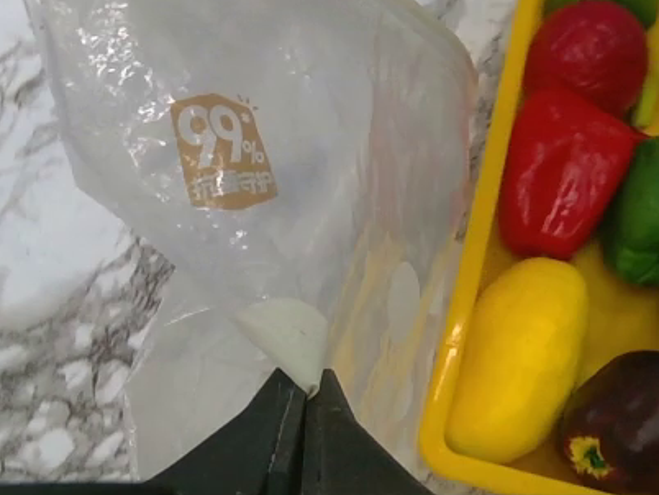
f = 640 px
Is the spot at (227,284) less than 200 mm from the camera? Yes or no?
Yes.
depth of the spot at (125,430)
Approximately 364 mm.
Of the spot at (651,435) and the spot at (610,159), which sits deeper in the scene?
It's the spot at (610,159).
Quick one: depth of the spot at (604,87)?
Around 379 mm.
Is the spot at (74,266) less than 1000 mm away from where the picture was taken? Yes or no?
Yes.
Depth to the spot at (645,18), please.
Close to 414 mm.
Compute the norm of the vector from the spot at (645,18) to the spot at (74,266).
Roughly 395 mm.
need distance the spot at (610,159) to the spot at (604,87)
About 52 mm apart.
